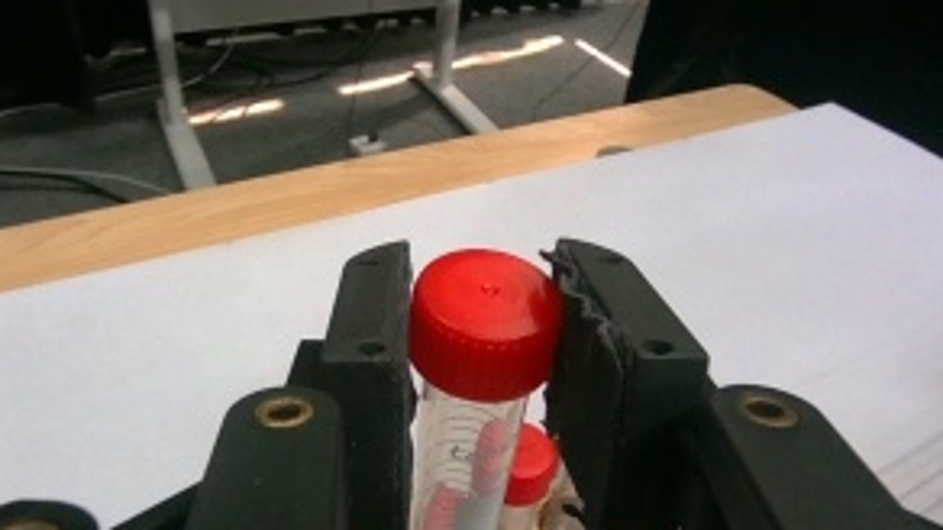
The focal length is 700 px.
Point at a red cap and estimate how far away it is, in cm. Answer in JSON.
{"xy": [486, 302], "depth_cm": 8.8}
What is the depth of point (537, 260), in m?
0.47
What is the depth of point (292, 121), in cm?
184.0
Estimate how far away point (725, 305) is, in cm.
44.2
